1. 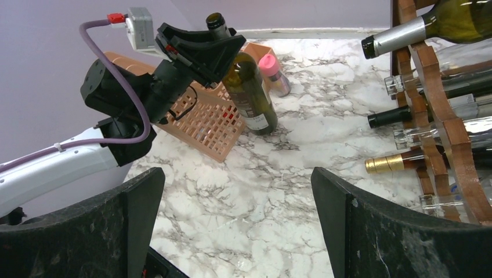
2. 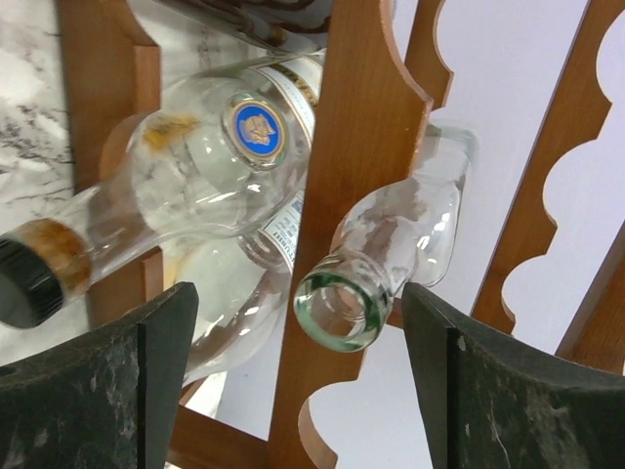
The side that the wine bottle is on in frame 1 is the right.
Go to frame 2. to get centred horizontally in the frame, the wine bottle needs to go right.
